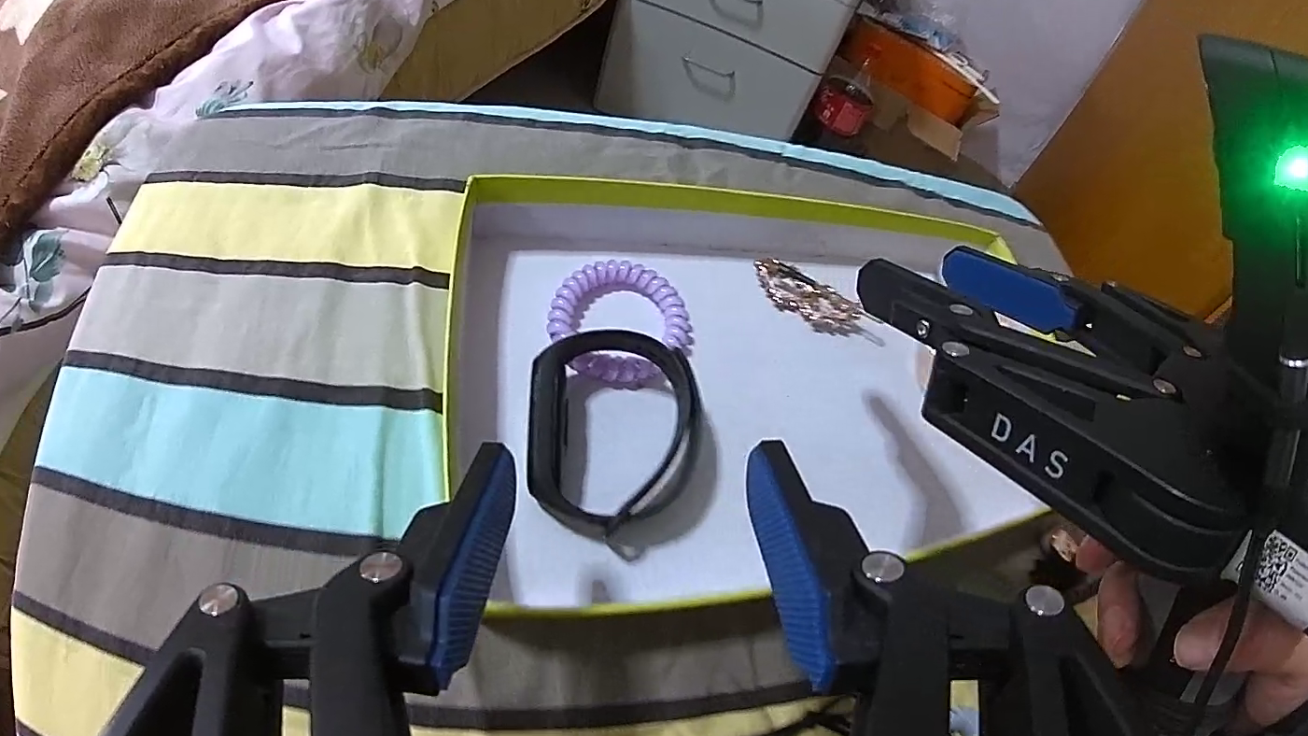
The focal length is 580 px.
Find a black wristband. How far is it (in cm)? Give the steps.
Position in the image: (551, 379)
Opposite edges: (528, 430), (691, 441)
Apparent span = √((691 − 528)² + (441 − 430)²) = 163 px
Physical span ≈ 5.0 cm
Distance from the camera = focal length × physical span ÷ apparent span = 580 × 5.0 ÷ 163 = 17.8 cm
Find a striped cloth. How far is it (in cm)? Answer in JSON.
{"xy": [250, 400], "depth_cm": 16.6}
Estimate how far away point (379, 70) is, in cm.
46.7
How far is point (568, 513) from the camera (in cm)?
15.7
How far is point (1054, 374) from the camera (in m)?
0.104
